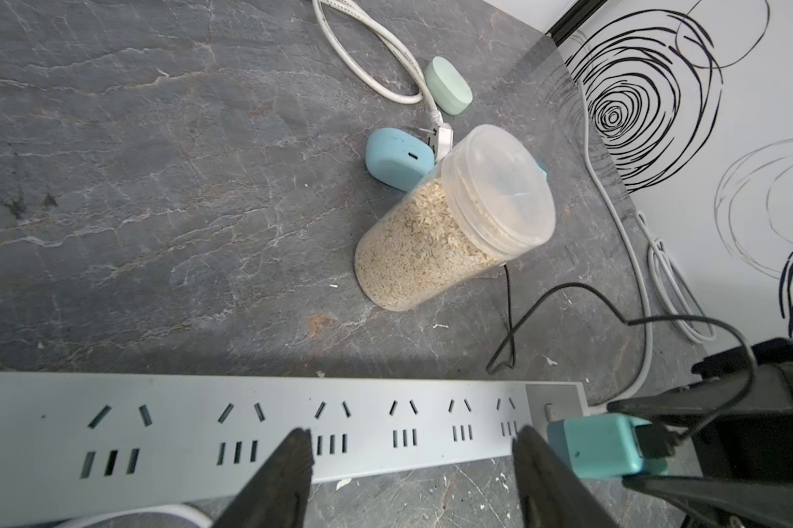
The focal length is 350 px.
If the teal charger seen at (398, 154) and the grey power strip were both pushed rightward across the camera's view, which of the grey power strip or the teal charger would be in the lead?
the teal charger
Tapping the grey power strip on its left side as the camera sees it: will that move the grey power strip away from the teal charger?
no
